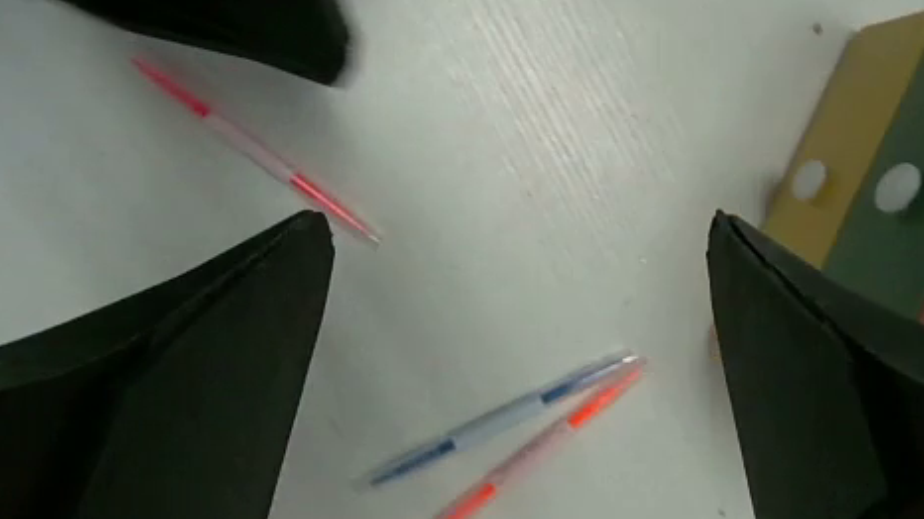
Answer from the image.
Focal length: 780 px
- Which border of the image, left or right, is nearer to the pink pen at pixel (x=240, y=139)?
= left
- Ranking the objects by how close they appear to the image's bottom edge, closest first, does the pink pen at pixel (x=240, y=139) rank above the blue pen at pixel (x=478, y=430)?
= no
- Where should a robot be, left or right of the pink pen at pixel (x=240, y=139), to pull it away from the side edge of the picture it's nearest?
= right
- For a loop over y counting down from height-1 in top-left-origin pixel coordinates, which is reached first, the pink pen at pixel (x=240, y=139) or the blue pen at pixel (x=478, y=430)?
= the blue pen
